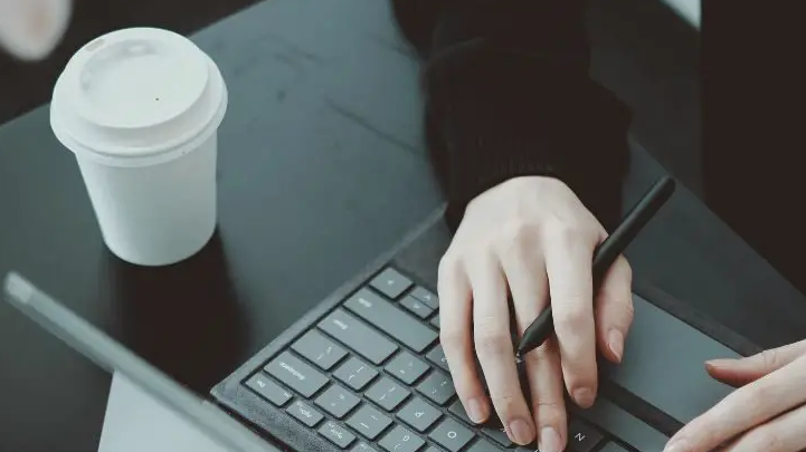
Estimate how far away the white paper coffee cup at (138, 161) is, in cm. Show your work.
Edge pixels: (141, 28), (141, 266)
Actual size ≈ 13.3 cm
Size in pixels = 266 - 28 = 238 px
Focal length ≈ 1240 px
Depth = focal length × actual size / size in pixels = 1240 × 13.3 / 238 = 69.3 cm
